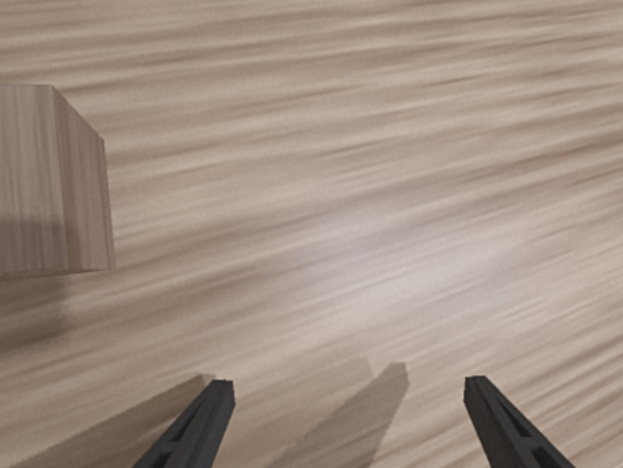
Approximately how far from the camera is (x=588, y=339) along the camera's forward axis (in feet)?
0.539

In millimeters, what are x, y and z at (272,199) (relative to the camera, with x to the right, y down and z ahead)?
(-13, -12, 141)

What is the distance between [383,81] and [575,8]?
11.2cm

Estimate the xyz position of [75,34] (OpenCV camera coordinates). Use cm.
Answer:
(-7.4, -6.3, 13.2)

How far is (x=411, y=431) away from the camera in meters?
0.144

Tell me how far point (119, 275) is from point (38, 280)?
22 millimetres

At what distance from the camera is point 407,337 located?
147 mm

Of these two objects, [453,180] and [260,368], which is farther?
[453,180]

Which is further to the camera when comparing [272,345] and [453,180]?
[453,180]

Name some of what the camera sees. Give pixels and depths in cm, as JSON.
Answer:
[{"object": "block", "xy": [7, 187], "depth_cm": 8.8}]

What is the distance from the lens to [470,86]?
0.162m

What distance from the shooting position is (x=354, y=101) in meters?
0.150

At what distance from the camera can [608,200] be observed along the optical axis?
0.569ft

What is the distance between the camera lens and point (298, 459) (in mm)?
135

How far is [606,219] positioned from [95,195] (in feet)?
0.674

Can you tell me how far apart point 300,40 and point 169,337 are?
0.375ft

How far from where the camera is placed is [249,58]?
14.3cm
